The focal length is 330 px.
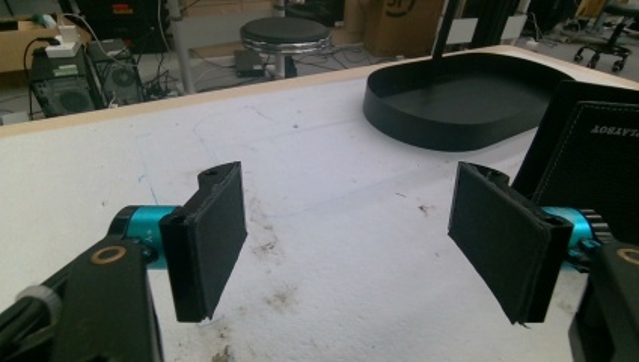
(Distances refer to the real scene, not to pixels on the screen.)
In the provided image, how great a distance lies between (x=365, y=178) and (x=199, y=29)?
1.838 m

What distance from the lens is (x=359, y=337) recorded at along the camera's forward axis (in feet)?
0.523

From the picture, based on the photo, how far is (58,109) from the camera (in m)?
1.121

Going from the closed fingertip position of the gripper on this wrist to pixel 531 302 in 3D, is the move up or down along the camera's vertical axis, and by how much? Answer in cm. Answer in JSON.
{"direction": "down", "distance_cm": 2.1}

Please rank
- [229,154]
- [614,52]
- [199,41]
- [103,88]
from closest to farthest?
[229,154] < [103,88] < [199,41] < [614,52]

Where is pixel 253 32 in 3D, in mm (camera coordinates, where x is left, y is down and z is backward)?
(215, -495, -1089)

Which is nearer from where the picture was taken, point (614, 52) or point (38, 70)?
point (38, 70)

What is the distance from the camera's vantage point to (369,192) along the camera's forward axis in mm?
256

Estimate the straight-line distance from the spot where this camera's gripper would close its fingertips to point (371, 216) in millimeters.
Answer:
125

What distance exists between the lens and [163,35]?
6.387ft

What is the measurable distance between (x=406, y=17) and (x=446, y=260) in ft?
8.852

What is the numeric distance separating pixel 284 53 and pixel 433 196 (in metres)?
0.947

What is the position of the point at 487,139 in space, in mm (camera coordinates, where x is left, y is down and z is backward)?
(-163, -39, -312)

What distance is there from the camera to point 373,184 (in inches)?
10.42

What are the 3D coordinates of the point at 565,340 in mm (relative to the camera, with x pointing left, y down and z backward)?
(-126, 81, -165)

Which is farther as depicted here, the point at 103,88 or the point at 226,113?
the point at 103,88

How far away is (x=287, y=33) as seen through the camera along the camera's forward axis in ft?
3.607

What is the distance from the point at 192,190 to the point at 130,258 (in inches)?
7.42

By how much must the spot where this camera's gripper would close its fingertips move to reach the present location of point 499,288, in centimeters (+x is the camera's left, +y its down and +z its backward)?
(-3.7, 2.2, 2.7)

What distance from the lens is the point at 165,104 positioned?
36.5cm

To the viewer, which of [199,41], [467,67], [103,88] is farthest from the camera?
[199,41]

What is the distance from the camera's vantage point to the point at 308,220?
0.225 m

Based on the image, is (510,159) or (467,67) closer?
(510,159)

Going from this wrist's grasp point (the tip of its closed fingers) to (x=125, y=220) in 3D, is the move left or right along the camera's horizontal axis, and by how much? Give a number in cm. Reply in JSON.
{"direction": "left", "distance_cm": 5.7}

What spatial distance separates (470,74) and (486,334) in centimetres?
42.6

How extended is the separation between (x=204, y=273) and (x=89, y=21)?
2.444 meters

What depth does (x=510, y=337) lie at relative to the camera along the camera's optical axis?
0.164 metres
